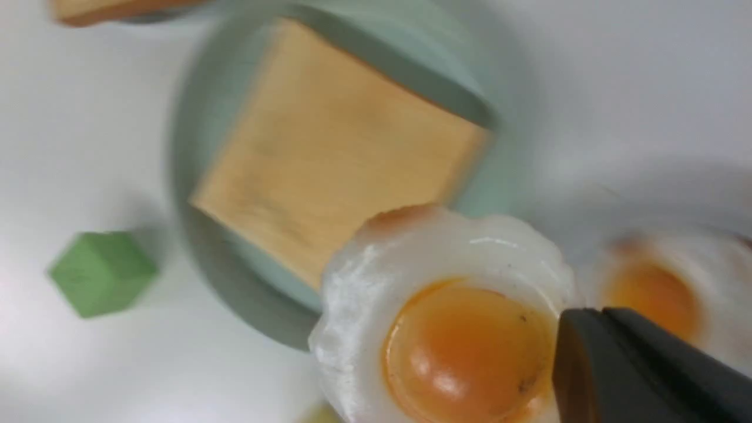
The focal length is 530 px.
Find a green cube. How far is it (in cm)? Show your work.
Location: (103, 272)
Edges: (74, 239), (130, 305)
Span in pixels = √((130 − 74)² + (305 − 239)²) = 87 px
Real span ≈ 5.1 cm
Distance = focal length × real span / span in pixels = 530 × 5.1 / 87 = 31.1 cm
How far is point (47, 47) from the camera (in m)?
0.345
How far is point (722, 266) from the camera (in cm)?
23.0
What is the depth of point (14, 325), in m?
0.352
